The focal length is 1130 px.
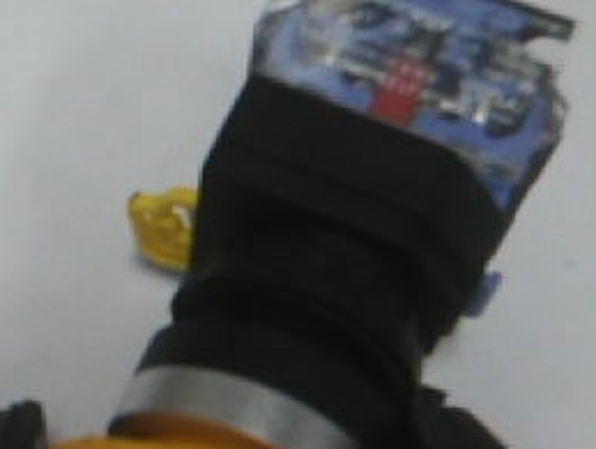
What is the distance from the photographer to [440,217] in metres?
0.12

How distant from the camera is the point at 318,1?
0.13m

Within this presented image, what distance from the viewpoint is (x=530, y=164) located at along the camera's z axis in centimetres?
12.7

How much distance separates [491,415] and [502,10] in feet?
0.16

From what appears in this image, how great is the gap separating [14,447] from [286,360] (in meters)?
0.03

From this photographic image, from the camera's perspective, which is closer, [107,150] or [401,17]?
[401,17]

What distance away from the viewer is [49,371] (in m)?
0.14

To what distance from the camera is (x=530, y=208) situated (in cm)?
15.7

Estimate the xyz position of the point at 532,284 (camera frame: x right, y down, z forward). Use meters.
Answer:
(0.031, 0.008, 0.151)

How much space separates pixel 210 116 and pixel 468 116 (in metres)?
0.04

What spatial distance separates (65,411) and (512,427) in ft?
0.18

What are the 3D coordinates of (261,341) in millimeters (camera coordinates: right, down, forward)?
(-4, 11, 110)

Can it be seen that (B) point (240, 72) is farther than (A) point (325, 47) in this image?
Yes

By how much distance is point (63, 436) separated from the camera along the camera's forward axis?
0.14 meters

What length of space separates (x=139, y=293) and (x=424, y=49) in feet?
0.16

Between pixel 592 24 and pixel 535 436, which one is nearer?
pixel 535 436

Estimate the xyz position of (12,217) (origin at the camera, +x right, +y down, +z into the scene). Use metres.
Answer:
(-0.038, -0.001, 0.150)

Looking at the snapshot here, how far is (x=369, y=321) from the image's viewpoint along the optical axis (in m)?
0.11

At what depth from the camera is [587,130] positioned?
0.17 metres

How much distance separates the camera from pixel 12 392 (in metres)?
0.14
